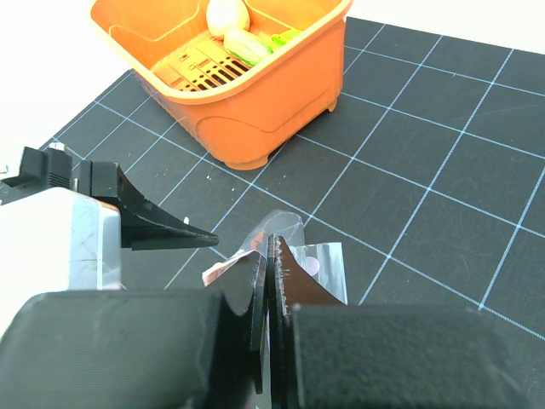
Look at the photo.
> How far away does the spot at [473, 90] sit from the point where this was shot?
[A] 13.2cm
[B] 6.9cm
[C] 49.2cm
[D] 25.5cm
[C] 49.2cm
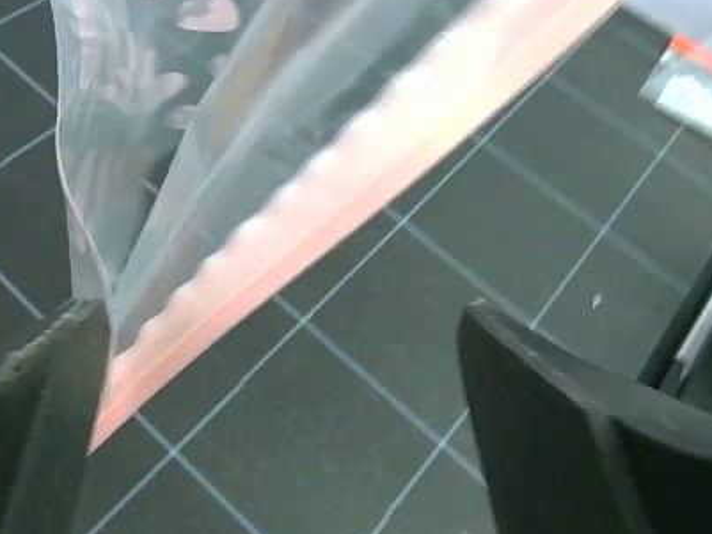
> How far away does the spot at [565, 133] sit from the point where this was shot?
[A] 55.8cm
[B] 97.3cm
[A] 55.8cm
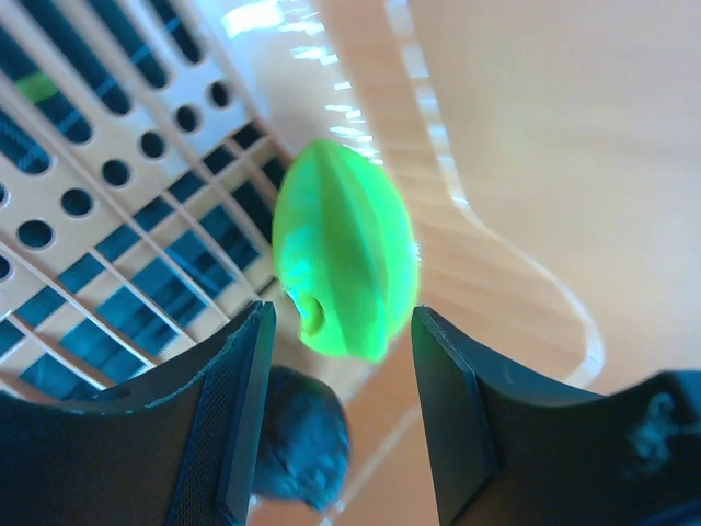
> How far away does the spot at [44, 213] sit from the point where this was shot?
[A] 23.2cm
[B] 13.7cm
[B] 13.7cm
